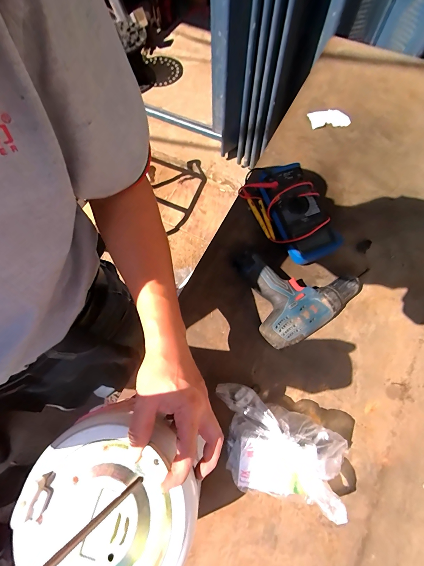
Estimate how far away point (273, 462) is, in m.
0.35
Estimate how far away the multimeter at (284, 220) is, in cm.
51.3
